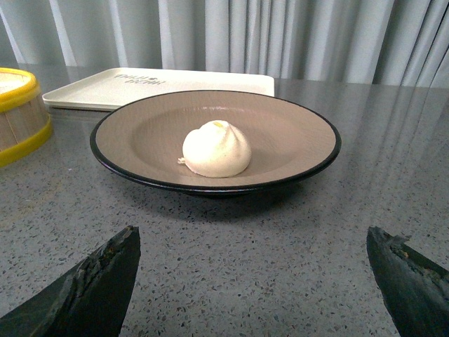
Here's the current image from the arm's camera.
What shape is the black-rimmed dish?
The dish is round.

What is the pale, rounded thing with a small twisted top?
A steamed bun

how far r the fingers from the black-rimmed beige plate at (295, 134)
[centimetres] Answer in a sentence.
The Euclidean distance from the gripper fingertips to the black-rimmed beige plate at (295, 134) is 19.8 centimeters.

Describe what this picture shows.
A pale bun sits in a black-rimmed beige dish on a speckled grey surface, with a cream tray and a yellow-banded container behind it and dark gripper fingers at the lower edges.

